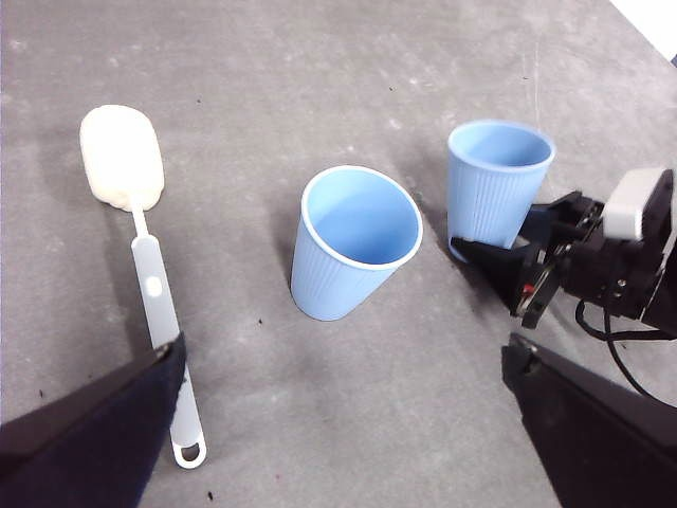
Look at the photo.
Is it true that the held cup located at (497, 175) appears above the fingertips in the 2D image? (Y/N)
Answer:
Y.
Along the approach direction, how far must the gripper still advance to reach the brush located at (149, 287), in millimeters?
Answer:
193 mm.
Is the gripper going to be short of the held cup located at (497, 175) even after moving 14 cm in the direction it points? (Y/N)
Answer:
Y.
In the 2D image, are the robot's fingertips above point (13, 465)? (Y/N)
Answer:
Y.
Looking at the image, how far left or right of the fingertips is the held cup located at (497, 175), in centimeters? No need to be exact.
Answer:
Right by 12 cm.
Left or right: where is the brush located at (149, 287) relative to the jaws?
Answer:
Left.
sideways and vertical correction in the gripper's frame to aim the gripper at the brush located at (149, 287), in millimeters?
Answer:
Left by 138 mm / down by 68 mm.
